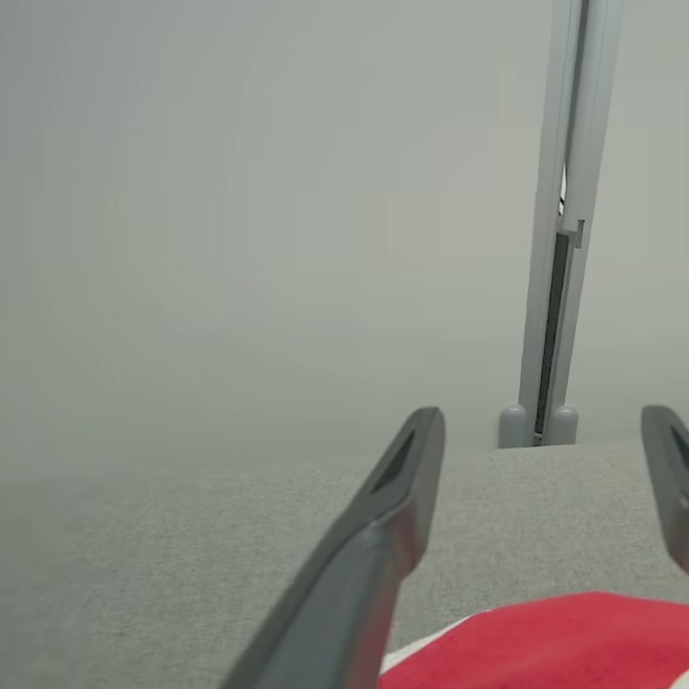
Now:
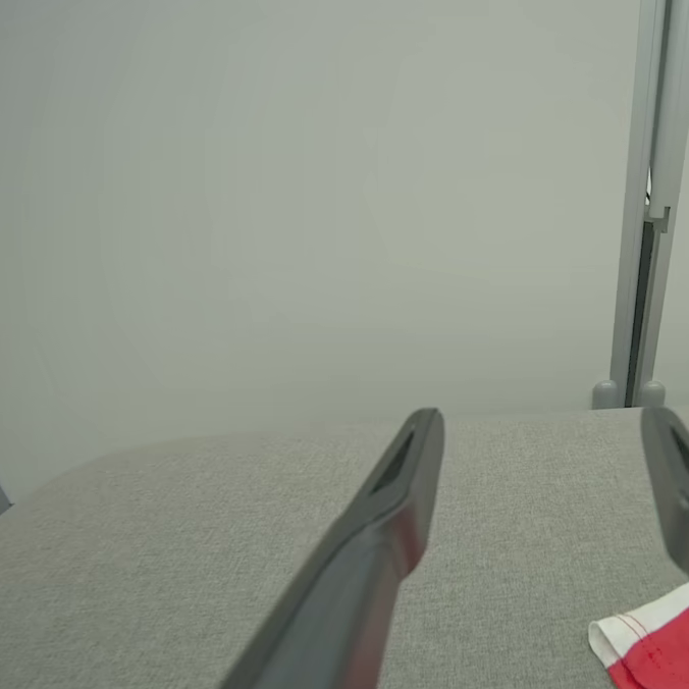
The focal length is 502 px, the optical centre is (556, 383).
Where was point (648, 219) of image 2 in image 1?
[562, 231]
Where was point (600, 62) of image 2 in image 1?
[510, 53]
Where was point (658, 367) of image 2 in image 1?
[570, 392]
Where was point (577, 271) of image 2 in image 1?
[482, 284]
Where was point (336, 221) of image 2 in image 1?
[188, 211]
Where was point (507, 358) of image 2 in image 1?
[401, 378]
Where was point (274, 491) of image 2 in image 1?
[21, 579]
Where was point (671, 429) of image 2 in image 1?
on the gripper
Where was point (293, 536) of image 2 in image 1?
[22, 656]
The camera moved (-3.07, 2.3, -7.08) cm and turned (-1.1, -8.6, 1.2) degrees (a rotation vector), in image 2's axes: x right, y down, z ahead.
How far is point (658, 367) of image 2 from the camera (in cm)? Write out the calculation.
Match in image 1: (570, 392)
Lens distortion: small
With the camera's turn undone = (570, 392) rotated by (1.1, 8.6, -1.2) degrees = (646, 381)
Disparity in y = 381 - 367 = 14 px
Pixels from centre = 381 - 383 = -2 px
Depth = (focal length * move down - pixels from centre * move ahead) / disparity = (502 * 2.3 - (-2) * (-7.08)) / 14 = (1154.6 - 14.16) / 14 = 1140.44 / 14 = 81.5 cm
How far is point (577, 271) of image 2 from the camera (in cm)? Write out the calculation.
Match in image 1: (482, 284)
Lens distortion: small
With the camera's turn undone = (482, 284) rotated by (1.1, 8.6, -1.2) degrees = (556, 276)
Disparity in x = 556 - 577 = -21 px
Pixels from centre = 556 - 556 = 0 px
Depth = (focal length * move right - pixels from centre * move ahead) / disparity = (502 * (-3.07) - 0 * (-7.08)) / (-21) = (-1541.14 - 0) / (-21) = -1541.14 / (-21) = 73.4 cm
